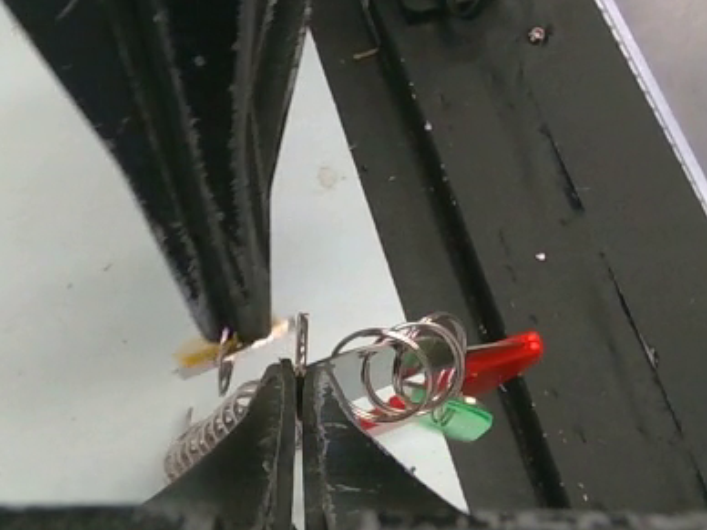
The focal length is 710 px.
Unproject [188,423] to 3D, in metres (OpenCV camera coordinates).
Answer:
(-0.076, 0.073, 0.322)

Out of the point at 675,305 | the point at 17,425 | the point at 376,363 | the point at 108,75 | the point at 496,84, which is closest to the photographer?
the point at 108,75

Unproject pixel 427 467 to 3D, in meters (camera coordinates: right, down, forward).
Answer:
(0.033, 0.091, 0.320)

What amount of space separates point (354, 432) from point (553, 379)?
254 millimetres

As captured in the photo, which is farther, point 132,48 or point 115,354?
point 115,354

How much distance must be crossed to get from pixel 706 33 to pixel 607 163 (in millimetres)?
106

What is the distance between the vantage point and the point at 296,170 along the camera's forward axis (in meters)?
0.371

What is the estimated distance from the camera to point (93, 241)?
0.352 metres

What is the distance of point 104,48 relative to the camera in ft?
0.347

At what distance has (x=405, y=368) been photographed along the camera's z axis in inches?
8.23

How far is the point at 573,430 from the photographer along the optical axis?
0.327 meters

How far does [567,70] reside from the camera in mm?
396

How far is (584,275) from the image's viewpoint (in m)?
0.354

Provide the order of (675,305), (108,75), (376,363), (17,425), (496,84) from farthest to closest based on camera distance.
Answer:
1. (496,84)
2. (675,305)
3. (17,425)
4. (376,363)
5. (108,75)

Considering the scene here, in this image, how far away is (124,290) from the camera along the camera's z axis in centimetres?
34.3

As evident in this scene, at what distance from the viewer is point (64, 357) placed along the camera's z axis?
1.084ft

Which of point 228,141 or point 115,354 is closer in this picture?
point 228,141

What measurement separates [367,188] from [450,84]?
0.243ft

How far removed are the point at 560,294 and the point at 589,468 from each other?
0.082 m

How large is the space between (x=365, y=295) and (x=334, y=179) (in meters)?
0.065

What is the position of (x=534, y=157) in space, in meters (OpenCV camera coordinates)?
(0.093, -0.055, 0.376)

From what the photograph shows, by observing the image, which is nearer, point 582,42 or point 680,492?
point 680,492

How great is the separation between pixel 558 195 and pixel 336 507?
0.320 m
